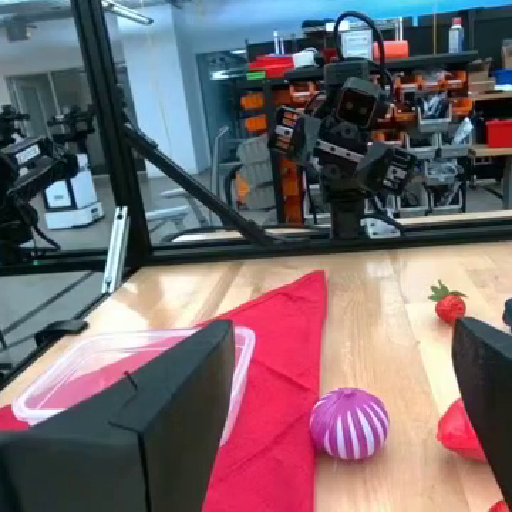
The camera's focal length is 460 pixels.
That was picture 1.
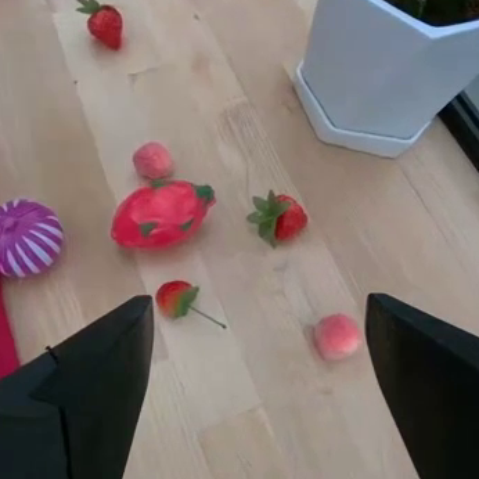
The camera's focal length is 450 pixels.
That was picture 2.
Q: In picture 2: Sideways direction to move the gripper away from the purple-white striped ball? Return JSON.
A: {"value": "right"}
